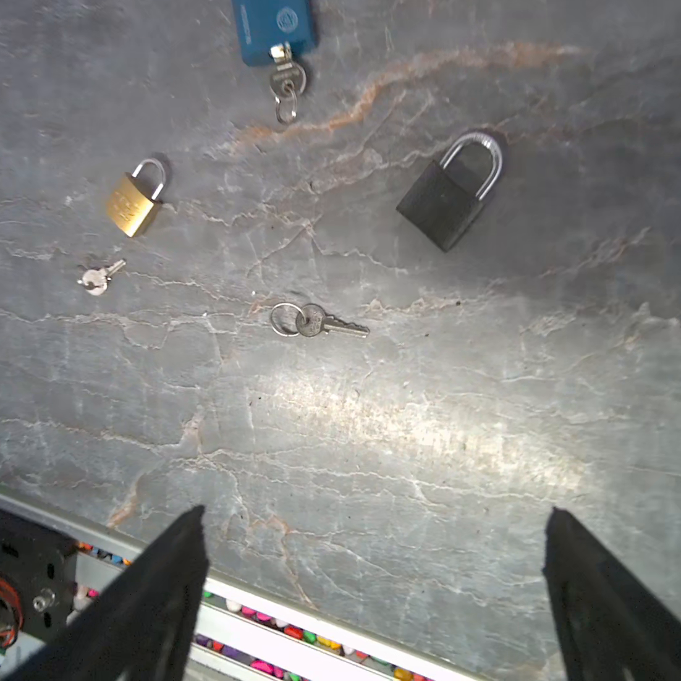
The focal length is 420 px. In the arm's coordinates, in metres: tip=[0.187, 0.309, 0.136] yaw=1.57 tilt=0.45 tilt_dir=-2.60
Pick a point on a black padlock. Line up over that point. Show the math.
Black padlock: pixel (436, 206)
Where the gripper would land: (429, 379)
Gap right in the image ~ 0.004 m
Gap up in the image ~ 0.082 m
Image right, in the arm's axes = (cos(yaw), sin(yaw)) = (cos(1.57), sin(1.57)) = (0.001, 1.000)
Image up, in the arm's axes = (-sin(yaw), cos(yaw)) = (-1.000, 0.001)
Move = gap right * image right + gap up * image up = 0.004 * (0.001, 1.000) + 0.082 * (-1.000, 0.001) = (-0.082, 0.004) m
Target = tip + move = (0.187, 0.309) + (-0.082, 0.004) = (0.105, 0.313) m
Distance to move = sqrt((-0.082)**2 + 0.004**2) = 0.082 m
Lined up to begin with (within 0.02 m)? 0.082 >= 0.02, so no
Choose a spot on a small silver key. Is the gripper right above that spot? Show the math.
Small silver key: pixel (94, 280)
Where the gripper would land: (429, 379)
Gap right in the image ~ -0.207 m
Gap up in the image ~ 0.047 m
Image right, in the arm's axes = (cos(yaw), sin(yaw)) = (cos(1.57), sin(1.57)) = (0.001, 1.000)
Image up, in the arm's axes = (-sin(yaw), cos(yaw)) = (-1.000, 0.001)
Move = gap right * image right + gap up * image up = -0.207 * (0.001, 1.000) + 0.047 * (-1.000, 0.001) = (-0.047, -0.207) m
Target = tip + move = (0.187, 0.309) + (-0.047, -0.207) = (0.140, 0.102) m
Distance to move = sqrt((-0.047)**2 + (-0.207)**2) = 0.212 m
Lined up (within 0.02 m)? 0.212 >= 0.02, so no
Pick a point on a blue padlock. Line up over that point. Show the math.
Blue padlock: pixel (271, 7)
Where the gripper would land: (429, 379)
Gap right in the image ~ -0.076 m
Gap up in the image ~ 0.173 m
Image right, in the arm's axes = (cos(yaw), sin(yaw)) = (cos(1.57), sin(1.57)) = (0.001, 1.000)
Image up, in the arm's axes = (-sin(yaw), cos(yaw)) = (-1.000, 0.001)
Move = gap right * image right + gap up * image up = -0.076 * (0.001, 1.000) + 0.173 * (-1.000, 0.001) = (-0.173, -0.076) m
Target = tip + move = (0.187, 0.309) + (-0.173, -0.076) = (0.014, 0.233) m
Distance to move = sqrt((-0.173)**2 + (-0.076)**2) = 0.189 m
Lined up to begin with (within 0.02 m)? 0.189 >= 0.02, so no
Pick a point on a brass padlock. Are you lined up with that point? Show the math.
Brass padlock: pixel (131, 208)
Where the gripper would land: (429, 379)
Gap right in the image ~ -0.167 m
Gap up in the image ~ 0.086 m
Image right, in the arm's axes = (cos(yaw), sin(yaw)) = (cos(1.57), sin(1.57)) = (0.001, 1.000)
Image up, in the arm's axes = (-sin(yaw), cos(yaw)) = (-1.000, 0.001)
Move = gap right * image right + gap up * image up = -0.167 * (0.001, 1.000) + 0.086 * (-1.000, 0.001) = (-0.086, -0.167) m
Target = tip + move = (0.187, 0.309) + (-0.086, -0.167) = (0.101, 0.142) m
Distance to move = sqrt((-0.086)**2 + (-0.167)**2) = 0.188 m
Lined up (within 0.02 m)? 0.188 >= 0.02, so no
